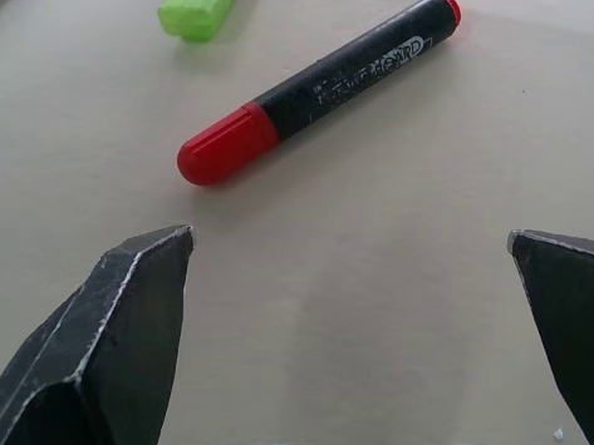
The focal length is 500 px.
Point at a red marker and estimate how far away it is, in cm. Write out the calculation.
Location: (337, 78)
Edges: (182, 175), (455, 2)
Size in pixels = sqrt((455 - 182)^2 + (175 - 2)^2) = 323 px
Physical size ≈ 11.9 cm
Distance from the camera = focal length * physical size / size in pixels = 500 * 11.9 / 323 = 18.4 cm
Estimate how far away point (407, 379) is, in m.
0.12
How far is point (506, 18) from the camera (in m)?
0.19
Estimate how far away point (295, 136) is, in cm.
17.3
